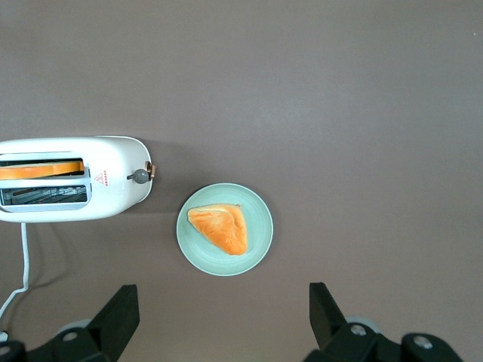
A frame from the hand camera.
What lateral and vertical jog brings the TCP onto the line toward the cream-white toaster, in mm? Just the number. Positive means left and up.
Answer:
(255, 20)
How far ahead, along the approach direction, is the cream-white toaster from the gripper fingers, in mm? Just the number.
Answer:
288
